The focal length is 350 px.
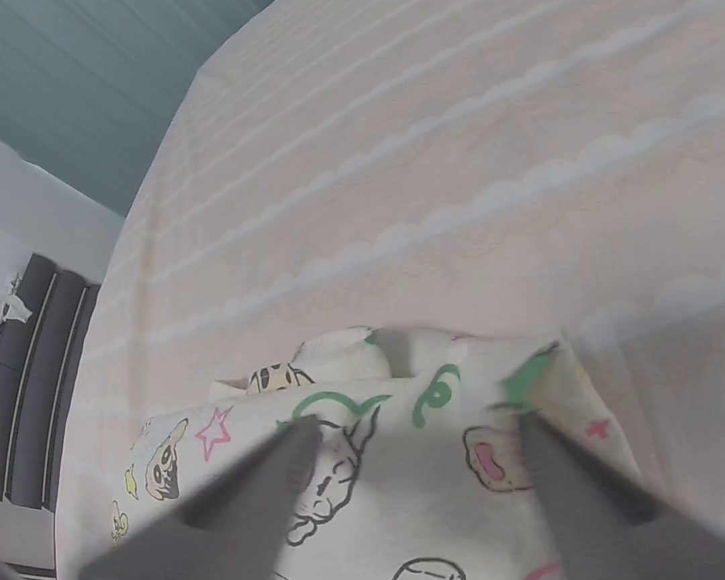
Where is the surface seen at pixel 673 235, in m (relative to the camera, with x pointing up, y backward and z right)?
(0.017, -0.101, 0.120)

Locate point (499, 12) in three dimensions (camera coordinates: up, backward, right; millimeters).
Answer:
(223, -212, 107)

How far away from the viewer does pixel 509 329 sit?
133 mm

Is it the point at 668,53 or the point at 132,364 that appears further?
the point at 132,364

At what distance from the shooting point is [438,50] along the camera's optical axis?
0.236 meters

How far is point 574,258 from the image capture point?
12.5 centimetres

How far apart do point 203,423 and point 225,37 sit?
1582mm

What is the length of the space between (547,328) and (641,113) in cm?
11.7

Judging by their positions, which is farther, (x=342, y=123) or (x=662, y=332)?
(x=342, y=123)

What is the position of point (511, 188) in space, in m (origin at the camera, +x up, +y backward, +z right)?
(0.048, -0.153, 0.072)

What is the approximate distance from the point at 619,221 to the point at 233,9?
156.0 centimetres

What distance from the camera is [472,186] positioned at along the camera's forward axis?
6.63 inches

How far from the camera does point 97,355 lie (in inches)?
17.65

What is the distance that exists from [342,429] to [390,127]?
20.1 centimetres

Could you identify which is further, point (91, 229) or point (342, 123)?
point (91, 229)

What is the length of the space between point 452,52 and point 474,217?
162 mm

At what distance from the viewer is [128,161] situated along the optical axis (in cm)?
167.7

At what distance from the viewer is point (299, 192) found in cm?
26.4

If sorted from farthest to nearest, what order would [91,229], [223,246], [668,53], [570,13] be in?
[91,229]
[223,246]
[570,13]
[668,53]

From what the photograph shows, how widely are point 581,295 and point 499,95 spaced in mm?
136

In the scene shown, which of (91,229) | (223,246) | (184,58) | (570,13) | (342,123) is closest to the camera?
(570,13)

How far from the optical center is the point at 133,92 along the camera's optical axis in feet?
4.399

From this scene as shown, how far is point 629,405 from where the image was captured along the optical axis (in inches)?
3.79
